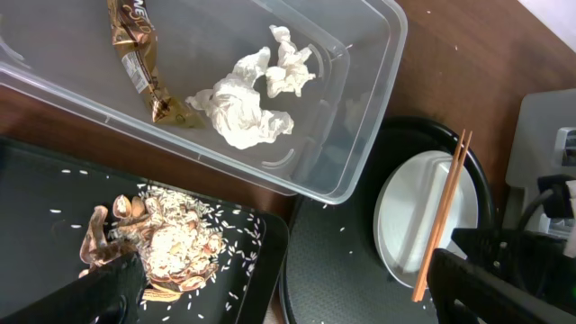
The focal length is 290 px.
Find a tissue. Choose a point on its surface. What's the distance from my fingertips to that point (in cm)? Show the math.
Where the fingertips would meet: pixel (285, 266), depth ≈ 9.5 cm
Tissue: pixel (248, 125), depth ≈ 26.4 cm
Forward = object depth − fingertip depth = 26.4 − 9.5 = 16.9 cm
Right of the fingertips ≈ -3.5 cm
Down from the fingertips ≈ -6.7 cm
Straight-line distance = √(forward² + right² + down²) = √(16.9² + (-3.5)² + (-6.7)²) = 18.5 cm
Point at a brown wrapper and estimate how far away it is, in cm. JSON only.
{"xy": [135, 40], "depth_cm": 23.3}
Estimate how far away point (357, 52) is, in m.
0.315
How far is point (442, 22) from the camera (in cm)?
42.8
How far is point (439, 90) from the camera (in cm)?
42.8
